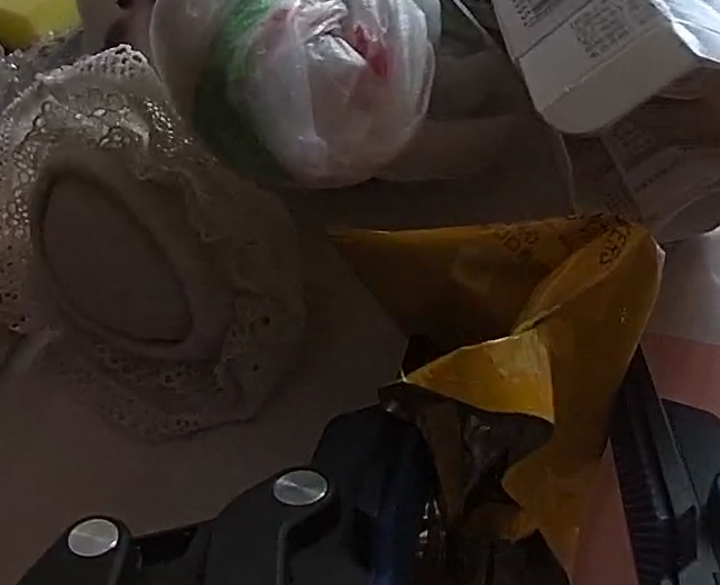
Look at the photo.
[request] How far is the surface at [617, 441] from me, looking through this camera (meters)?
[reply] Depth: 0.094 m.
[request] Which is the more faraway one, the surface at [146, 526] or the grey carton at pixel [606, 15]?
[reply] That's the surface at [146, 526].
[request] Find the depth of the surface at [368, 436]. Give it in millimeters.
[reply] Estimated at 96 mm.
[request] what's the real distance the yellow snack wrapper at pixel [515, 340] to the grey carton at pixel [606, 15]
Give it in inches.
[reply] approx 1.9 in
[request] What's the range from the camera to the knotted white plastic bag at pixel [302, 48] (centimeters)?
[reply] Somewhere near 9.4 cm.
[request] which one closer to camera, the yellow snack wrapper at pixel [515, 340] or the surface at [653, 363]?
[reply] The closer one is the yellow snack wrapper at pixel [515, 340].
